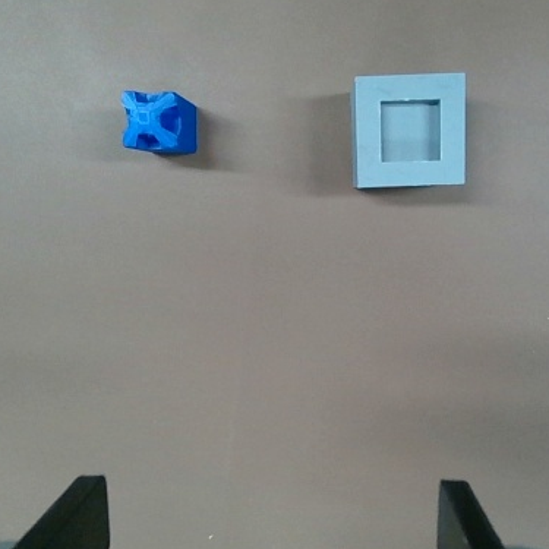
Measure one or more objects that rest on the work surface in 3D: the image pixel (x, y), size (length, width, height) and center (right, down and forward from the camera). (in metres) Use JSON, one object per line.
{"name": "blue plastic cube", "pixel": [161, 122], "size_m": [0.056, 0.046, 0.068], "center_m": [-0.099, -0.133, 0.516]}

